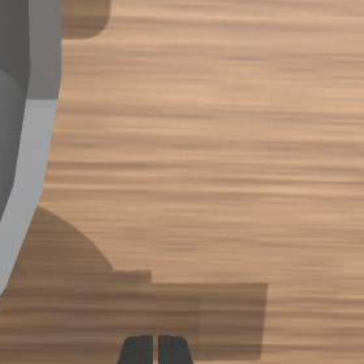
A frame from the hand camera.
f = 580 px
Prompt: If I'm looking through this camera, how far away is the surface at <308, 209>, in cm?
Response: 12.0cm

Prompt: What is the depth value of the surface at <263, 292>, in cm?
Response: 12.7cm

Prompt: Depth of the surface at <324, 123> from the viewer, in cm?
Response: 11.3cm

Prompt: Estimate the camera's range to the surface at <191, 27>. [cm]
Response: 10.4cm

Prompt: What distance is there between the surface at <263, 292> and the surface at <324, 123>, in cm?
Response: 3.9cm

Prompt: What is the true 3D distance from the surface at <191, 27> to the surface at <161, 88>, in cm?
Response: 1.2cm

